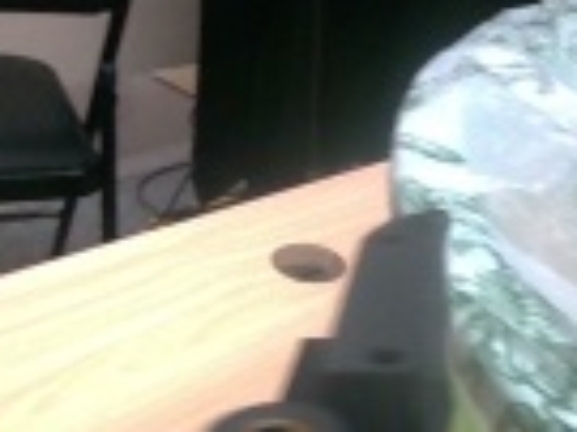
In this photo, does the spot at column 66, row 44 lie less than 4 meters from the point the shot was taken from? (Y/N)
Y

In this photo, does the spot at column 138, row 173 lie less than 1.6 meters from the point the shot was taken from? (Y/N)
N

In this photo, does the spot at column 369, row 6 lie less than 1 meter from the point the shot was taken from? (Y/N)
N

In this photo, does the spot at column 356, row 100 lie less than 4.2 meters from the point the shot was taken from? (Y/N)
Y

